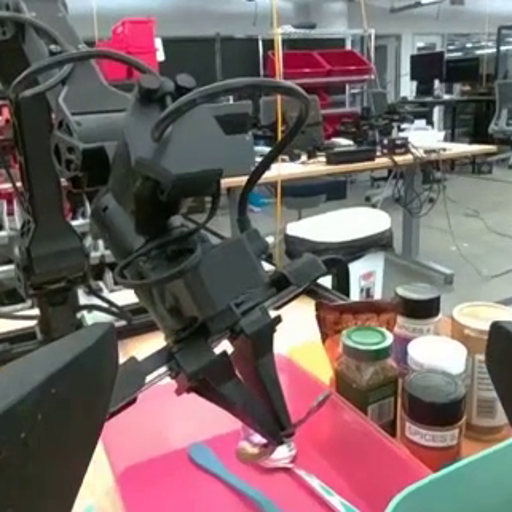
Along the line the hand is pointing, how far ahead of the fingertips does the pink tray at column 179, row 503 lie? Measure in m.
0.225 m

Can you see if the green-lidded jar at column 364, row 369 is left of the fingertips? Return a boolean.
false

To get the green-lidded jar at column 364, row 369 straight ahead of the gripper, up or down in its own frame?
down

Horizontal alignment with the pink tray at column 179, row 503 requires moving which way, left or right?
left

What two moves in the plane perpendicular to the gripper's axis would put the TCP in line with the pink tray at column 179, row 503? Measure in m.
left by 0.069 m, then down by 0.280 m

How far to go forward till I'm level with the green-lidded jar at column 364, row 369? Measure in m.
0.273 m

